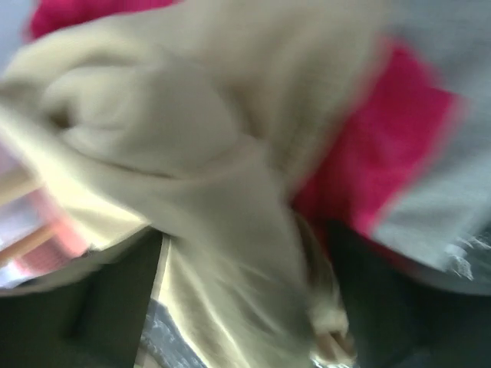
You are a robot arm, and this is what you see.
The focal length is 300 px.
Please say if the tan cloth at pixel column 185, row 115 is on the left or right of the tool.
left
